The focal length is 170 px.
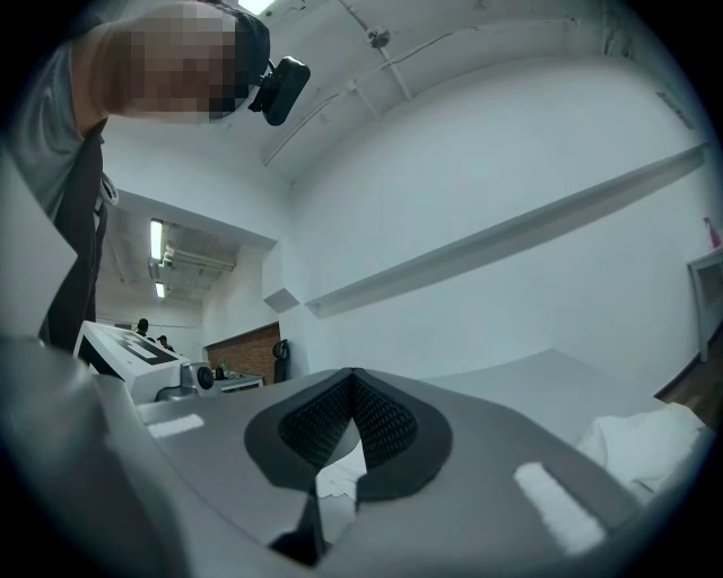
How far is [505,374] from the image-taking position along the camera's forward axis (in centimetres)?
63.4

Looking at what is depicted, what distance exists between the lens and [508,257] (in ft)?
2.66

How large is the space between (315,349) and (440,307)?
3.495 feet

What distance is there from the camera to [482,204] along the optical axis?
79.0 cm

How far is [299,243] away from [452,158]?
4.941ft

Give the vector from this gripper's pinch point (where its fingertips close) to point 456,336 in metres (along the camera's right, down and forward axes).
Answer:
(0.590, 0.254, 0.823)

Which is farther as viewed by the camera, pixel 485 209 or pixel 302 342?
pixel 302 342

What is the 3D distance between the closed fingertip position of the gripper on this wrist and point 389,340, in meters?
1.14

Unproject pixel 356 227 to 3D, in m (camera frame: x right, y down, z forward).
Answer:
(-0.032, -0.454, 1.269)

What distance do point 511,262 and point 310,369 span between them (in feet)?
5.32

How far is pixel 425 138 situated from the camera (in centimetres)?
102.6

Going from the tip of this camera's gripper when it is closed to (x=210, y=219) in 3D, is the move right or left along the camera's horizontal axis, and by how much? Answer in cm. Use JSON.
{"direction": "left", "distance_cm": 123.3}

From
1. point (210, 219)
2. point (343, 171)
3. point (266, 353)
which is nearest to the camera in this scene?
point (210, 219)

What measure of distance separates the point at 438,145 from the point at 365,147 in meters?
0.71

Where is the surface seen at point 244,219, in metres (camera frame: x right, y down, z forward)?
(-1.072, -0.619, 1.342)

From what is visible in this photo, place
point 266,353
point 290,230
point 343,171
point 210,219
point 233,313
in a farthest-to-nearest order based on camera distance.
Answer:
point 233,313, point 266,353, point 290,230, point 343,171, point 210,219

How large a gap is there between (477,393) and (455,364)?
323 millimetres

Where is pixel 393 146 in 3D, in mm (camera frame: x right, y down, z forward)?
(277, -1173, 1176)

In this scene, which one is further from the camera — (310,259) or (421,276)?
(310,259)

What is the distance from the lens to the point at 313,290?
1447 mm

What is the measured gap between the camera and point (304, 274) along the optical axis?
5.073 ft

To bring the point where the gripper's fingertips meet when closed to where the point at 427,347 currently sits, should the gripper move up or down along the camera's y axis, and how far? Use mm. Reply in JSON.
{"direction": "down", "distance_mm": 338}

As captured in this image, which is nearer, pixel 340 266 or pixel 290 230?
pixel 340 266

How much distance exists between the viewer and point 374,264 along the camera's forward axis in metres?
1.14

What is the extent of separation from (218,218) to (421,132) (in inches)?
71.16

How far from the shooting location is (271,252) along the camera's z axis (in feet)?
5.37

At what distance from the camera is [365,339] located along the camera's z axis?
50.47 inches
